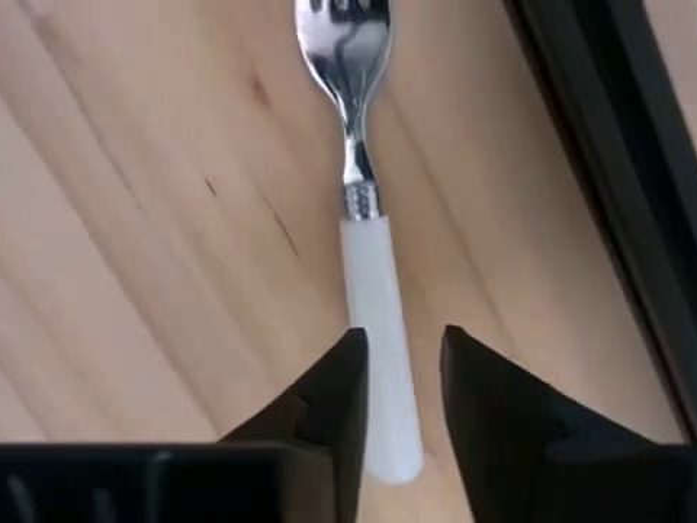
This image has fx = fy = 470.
1. What is the forward (approach-axis) distance from the jaw tips to the white handle at pixel x=378, y=327? Answer in centimeters.
~1.7 cm
2. lateral offset of the white handle at pixel x=378, y=327 from the gripper fingers? Answer in centimeters.
0.7 cm to the left
